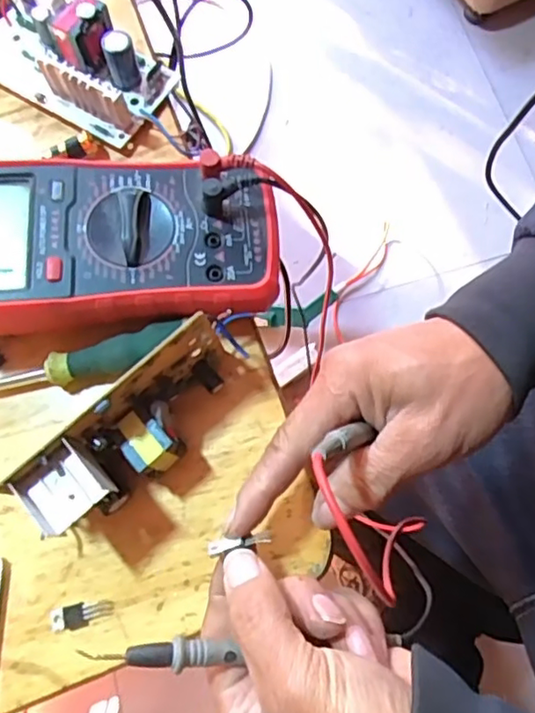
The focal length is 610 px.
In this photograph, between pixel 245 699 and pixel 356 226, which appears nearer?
pixel 245 699

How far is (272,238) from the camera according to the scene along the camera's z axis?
1.060 ft

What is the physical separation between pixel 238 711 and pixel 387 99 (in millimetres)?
961

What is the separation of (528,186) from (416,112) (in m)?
0.22

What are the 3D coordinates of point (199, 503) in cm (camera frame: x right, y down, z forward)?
(-3.5, 7.6, 32.7)

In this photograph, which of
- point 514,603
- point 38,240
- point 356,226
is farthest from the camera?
point 356,226

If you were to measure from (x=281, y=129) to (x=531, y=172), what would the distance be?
0.42 meters

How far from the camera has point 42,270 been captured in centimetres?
31.1

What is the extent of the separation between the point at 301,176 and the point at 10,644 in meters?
0.78

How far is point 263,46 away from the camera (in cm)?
98.6

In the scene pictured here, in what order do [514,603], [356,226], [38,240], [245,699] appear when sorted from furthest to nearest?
[356,226]
[514,603]
[38,240]
[245,699]

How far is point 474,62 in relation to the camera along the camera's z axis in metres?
1.00

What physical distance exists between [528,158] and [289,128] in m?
0.40

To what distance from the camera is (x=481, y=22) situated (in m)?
1.01

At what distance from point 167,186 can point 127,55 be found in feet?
0.32

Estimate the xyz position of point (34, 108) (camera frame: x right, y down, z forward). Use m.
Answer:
(-0.148, -0.158, 0.385)

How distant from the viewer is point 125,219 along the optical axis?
31.9cm

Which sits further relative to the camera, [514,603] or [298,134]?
[298,134]

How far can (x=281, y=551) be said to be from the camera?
0.32m

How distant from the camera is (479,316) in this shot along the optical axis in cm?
28.8

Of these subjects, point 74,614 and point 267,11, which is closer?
point 74,614

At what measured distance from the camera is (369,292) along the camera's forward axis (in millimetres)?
919

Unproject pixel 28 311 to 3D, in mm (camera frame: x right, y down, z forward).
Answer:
(-119, -23, 309)
